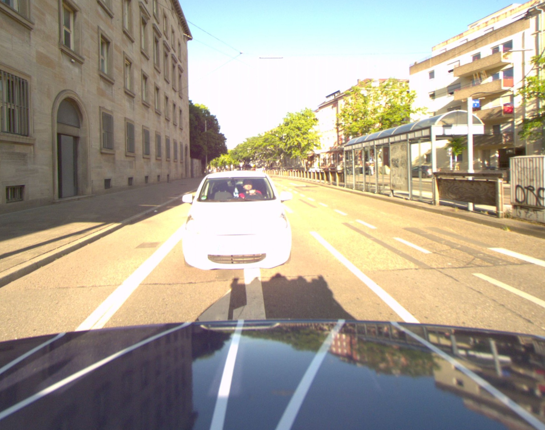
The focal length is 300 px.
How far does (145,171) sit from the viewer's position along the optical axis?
70.4ft

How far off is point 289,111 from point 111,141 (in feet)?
178

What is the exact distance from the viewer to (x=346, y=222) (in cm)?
873

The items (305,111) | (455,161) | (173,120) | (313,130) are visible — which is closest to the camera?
(173,120)

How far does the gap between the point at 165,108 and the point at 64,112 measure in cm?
1627

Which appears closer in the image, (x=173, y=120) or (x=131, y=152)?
(x=131, y=152)

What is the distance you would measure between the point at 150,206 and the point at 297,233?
754 cm

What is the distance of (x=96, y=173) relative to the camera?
14031 mm

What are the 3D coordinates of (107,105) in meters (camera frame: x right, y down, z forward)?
(-9.10, -5.97, 14.79)

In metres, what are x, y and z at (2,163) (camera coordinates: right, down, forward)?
(-8.38, -1.55, 8.23)

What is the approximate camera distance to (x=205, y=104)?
57860mm

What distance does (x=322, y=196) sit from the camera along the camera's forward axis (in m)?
15.8

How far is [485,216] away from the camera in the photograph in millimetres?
8834

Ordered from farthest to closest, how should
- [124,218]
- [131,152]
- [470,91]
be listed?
[470,91], [131,152], [124,218]

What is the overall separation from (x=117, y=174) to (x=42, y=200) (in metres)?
6.63

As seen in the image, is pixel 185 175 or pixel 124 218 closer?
pixel 124 218

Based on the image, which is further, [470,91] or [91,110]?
[470,91]

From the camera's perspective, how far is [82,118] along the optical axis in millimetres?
12543

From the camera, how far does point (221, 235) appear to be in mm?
4133

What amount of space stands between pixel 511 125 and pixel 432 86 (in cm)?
1140

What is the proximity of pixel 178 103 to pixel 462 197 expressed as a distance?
102ft

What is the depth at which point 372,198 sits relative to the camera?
13587mm

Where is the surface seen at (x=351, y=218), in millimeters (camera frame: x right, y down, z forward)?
(2300, 66, 9408)
